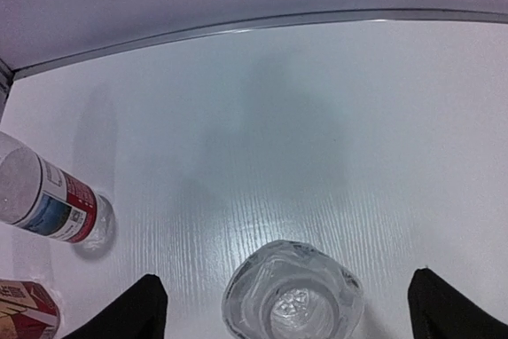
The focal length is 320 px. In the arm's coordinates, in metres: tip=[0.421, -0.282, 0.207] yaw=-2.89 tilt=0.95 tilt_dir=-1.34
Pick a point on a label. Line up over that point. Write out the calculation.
Label: at (62, 215)
Spot straight below the gripper: (277, 292)
Offset right in the image ≈ -0.183 m
Offset up in the image ≈ 0.042 m
Image right, in the arm's axes = (cos(yaw), sin(yaw)) = (cos(-2.89), sin(-2.89)) = (-0.969, -0.249)
Image up, in the arm's axes = (-sin(yaw), cos(yaw)) = (0.249, -0.969)
Move = offset right × image right + offset up × image up = -0.183 × (-0.969, -0.249) + 0.042 × (0.249, -0.969) = (0.188, 0.005) m
Target = tip + move = (0.421, -0.282) + (0.188, 0.005) = (0.609, -0.277) m
Distance to move = √(0.188² + 0.005²) = 0.188 m
Lined up already (within 0.02 m)? 0.188 ≥ 0.02, so no
